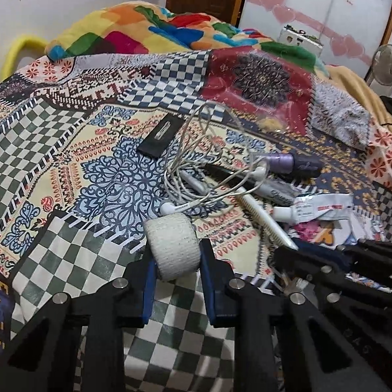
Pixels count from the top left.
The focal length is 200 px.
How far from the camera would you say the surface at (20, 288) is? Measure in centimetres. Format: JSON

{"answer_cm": 9.2}

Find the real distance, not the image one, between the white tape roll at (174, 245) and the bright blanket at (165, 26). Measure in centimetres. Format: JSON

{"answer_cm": 67.2}

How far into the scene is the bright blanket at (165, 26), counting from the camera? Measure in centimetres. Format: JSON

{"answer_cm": 46.3}

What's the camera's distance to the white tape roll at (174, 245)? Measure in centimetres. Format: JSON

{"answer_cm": 9.9}

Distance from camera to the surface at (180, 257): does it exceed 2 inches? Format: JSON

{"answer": true}

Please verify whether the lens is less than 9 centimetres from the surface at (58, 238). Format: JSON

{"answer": false}

